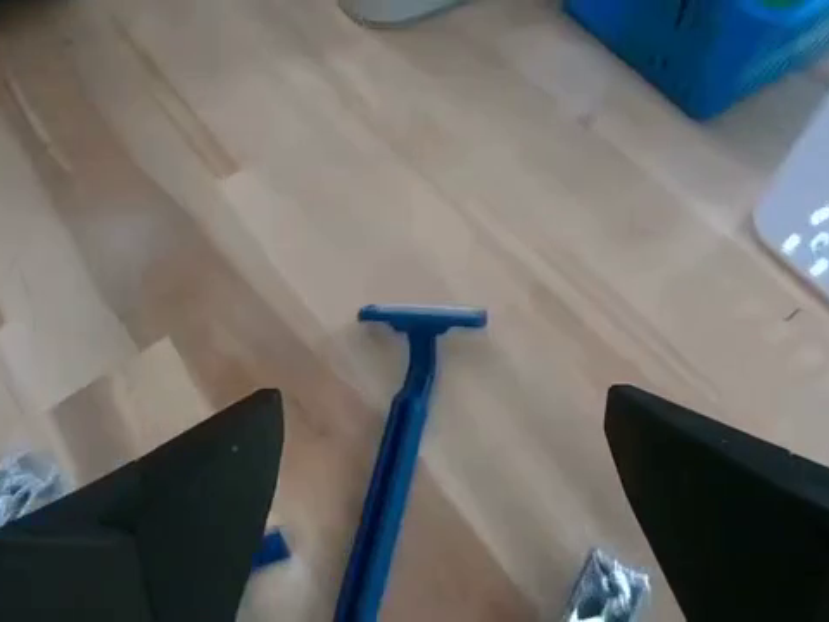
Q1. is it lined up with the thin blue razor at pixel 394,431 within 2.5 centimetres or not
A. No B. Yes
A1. A.

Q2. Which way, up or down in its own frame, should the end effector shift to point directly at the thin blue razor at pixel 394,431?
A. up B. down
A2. B.

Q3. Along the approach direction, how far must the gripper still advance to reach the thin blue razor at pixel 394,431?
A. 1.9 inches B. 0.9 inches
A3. A.

